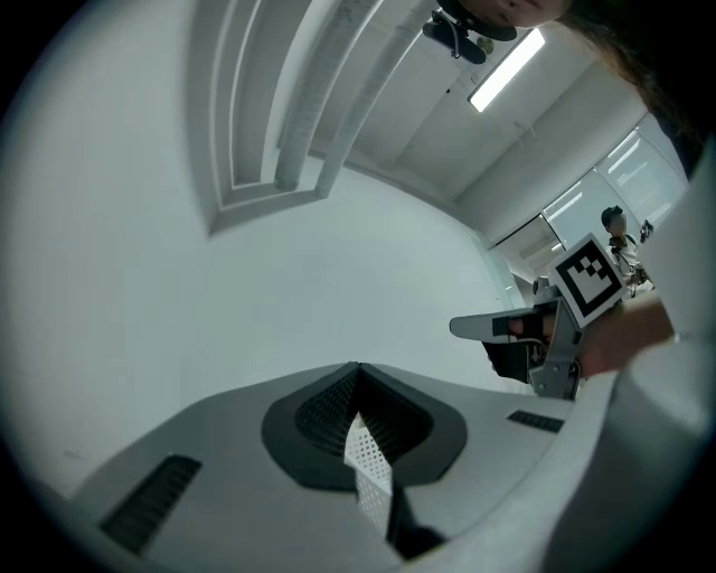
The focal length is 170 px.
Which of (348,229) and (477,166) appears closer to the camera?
(348,229)

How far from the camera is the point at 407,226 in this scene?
122.2cm

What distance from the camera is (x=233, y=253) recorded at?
1.849 feet

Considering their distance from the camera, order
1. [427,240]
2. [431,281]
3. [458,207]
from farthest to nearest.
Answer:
[458,207] > [427,240] > [431,281]

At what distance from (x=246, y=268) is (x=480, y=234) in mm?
2895

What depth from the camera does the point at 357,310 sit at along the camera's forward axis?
2.305ft

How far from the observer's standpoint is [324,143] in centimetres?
158.3

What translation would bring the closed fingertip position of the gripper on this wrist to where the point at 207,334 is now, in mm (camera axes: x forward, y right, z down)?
(306, -483, 103)

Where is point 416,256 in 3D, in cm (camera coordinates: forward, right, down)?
(108.7, 38.9, -18.4)

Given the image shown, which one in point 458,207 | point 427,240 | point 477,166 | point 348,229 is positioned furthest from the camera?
point 458,207

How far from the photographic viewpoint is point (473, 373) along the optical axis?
856 mm

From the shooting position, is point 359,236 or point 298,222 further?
point 359,236

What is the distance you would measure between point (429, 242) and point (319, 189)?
901 mm

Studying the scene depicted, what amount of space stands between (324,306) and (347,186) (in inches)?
36.50

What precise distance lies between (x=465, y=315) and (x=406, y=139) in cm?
201.8

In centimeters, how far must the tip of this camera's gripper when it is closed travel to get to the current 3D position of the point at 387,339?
63.4

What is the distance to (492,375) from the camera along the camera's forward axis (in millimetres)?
938

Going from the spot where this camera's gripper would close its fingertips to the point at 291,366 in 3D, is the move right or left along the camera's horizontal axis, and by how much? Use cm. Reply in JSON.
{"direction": "left", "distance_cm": 22.6}

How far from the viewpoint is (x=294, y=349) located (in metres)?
0.53

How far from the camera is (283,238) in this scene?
69.4cm

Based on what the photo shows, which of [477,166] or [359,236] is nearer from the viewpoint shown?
[359,236]

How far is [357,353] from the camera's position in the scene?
61.7 centimetres

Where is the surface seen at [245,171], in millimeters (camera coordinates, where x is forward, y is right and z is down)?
(687, -589, -589)

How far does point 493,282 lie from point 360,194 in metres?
1.76

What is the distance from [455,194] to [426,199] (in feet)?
3.48

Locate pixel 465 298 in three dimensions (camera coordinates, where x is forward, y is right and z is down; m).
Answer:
(1.167, 0.824, 0.107)

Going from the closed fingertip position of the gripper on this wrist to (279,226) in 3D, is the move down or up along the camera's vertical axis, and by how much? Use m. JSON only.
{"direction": "up", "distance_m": 0.318}
